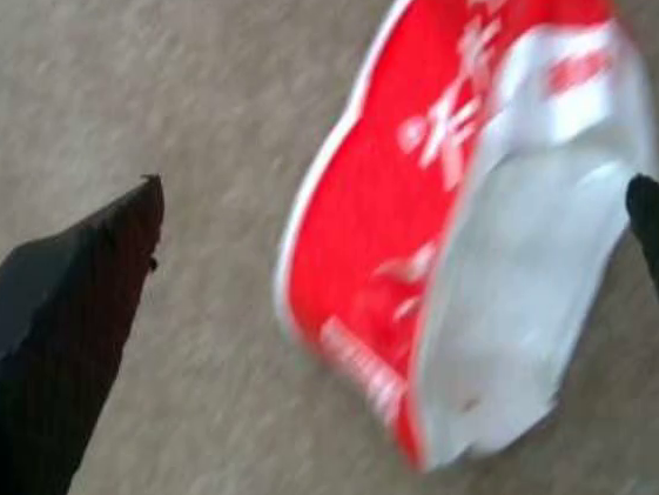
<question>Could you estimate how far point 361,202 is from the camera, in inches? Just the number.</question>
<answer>8.8</answer>
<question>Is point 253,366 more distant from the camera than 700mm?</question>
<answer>nope</answer>
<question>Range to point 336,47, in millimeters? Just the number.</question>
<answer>262</answer>
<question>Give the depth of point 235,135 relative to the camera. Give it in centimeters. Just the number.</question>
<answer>29.7</answer>
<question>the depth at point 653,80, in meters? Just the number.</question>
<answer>0.189</answer>
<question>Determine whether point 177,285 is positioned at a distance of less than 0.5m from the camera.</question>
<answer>yep</answer>
